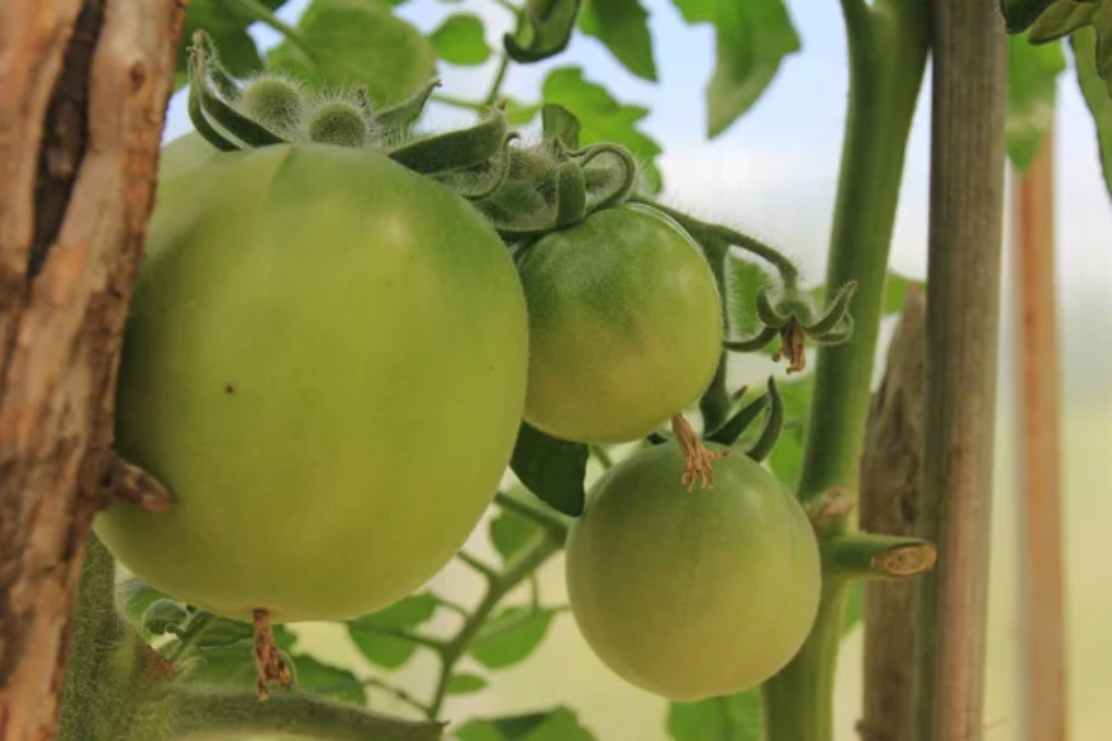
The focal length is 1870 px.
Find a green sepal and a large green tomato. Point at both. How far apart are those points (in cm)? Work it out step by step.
Green sepal: pixel (454, 147), depth ≈ 26.4 cm
Large green tomato: pixel (315, 382), depth ≈ 23.5 cm
Gap across the image ≈ 3.7 cm
Depth gap = 26.4 - 23.5 = 2.9 cm
Total distance = sqrt(gap across the image^2 + depth gap^2) = sqrt(3.7^2 + 2.9^2) = 4.7 cm
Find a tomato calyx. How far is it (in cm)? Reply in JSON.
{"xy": [341, 125], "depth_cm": 26.8}
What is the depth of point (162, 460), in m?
0.235
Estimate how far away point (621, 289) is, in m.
0.294
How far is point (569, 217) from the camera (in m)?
0.301
